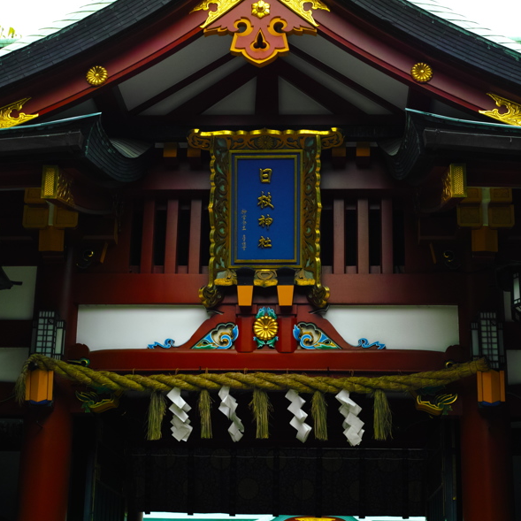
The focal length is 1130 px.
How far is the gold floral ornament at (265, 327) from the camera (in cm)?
1072.1
